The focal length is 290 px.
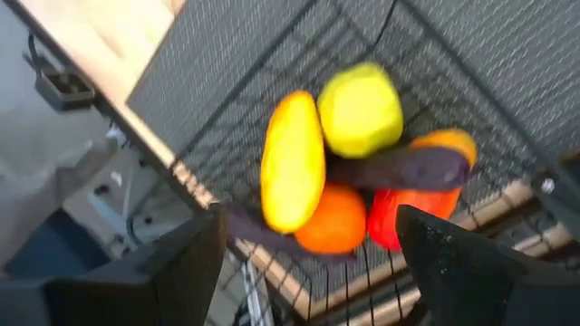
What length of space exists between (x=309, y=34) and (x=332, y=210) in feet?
0.55

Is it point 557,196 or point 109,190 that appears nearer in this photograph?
point 557,196

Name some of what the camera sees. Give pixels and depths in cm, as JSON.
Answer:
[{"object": "yellow-green round fruit", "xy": [360, 109], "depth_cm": 22.5}]

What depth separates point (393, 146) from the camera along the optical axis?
0.25m

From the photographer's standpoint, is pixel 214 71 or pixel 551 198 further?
pixel 214 71

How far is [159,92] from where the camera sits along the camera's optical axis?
35.3cm

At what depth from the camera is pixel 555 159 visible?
0.25 meters

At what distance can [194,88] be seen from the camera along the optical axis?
33.8 centimetres

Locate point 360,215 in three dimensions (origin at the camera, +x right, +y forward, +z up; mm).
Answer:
(64, 259, -45)

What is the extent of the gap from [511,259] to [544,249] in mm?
283

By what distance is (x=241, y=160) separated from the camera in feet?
1.13

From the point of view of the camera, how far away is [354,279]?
346 mm

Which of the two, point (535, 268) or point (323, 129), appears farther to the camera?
point (323, 129)

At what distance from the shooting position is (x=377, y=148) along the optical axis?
0.790 ft

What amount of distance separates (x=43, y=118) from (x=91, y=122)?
12.84 inches

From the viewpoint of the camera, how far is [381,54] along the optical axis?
27.0 cm

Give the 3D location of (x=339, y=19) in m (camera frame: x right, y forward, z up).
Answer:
(0.048, 0.272, 0.135)

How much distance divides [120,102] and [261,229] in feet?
0.83
